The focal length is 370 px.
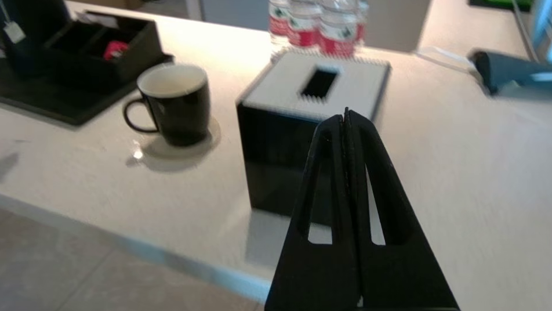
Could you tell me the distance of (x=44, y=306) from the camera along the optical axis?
4.511 feet

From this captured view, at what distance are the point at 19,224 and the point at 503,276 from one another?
6.000ft

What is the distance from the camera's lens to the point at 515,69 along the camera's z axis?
0.615 m

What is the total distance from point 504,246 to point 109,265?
1423 mm

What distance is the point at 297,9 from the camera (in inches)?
24.95

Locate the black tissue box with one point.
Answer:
[309, 126]

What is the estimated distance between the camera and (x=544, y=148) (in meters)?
0.514

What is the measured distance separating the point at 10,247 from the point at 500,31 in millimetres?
1862

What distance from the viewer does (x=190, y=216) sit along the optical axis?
45.8 cm

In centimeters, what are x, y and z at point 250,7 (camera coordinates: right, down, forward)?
(-12.7, -75.1, 188.8)

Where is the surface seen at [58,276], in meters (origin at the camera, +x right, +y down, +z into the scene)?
(-0.784, 0.439, 1.459)

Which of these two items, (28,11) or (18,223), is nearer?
(28,11)

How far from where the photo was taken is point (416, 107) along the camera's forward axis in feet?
2.004

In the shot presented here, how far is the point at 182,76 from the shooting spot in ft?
1.822

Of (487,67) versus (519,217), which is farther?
(487,67)

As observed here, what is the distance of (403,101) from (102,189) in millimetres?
477

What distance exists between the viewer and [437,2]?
39.04 inches

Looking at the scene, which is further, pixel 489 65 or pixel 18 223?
pixel 18 223
